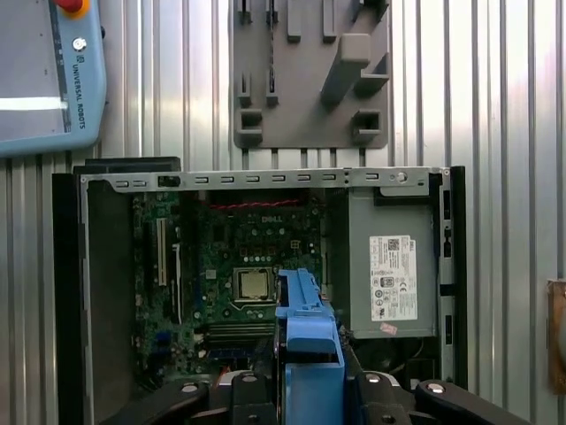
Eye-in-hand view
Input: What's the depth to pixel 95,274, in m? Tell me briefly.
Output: Pixel 95,274 is at a depth of 0.32 meters.
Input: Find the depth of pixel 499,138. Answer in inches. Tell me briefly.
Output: Pixel 499,138 sits 19 inches from the camera.
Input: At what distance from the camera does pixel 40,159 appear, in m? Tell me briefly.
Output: The range from the camera to pixel 40,159 is 0.47 meters.
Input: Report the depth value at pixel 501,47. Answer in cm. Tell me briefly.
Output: In this image, the depth of pixel 501,47 is roughly 48 centimeters.
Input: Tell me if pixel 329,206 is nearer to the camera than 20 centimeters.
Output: no
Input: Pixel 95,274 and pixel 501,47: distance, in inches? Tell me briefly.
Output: In the real scene, pixel 95,274 and pixel 501,47 are separated by 23 inches, point to point.
